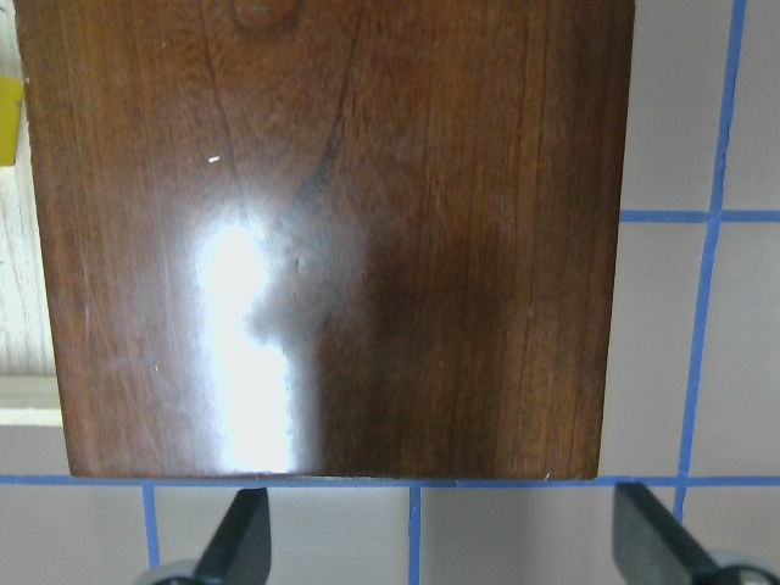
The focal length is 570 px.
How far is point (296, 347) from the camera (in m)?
0.26
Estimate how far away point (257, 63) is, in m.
0.24
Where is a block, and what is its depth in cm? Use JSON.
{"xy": [9, 117], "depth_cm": 32.0}
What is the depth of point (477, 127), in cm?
24.3
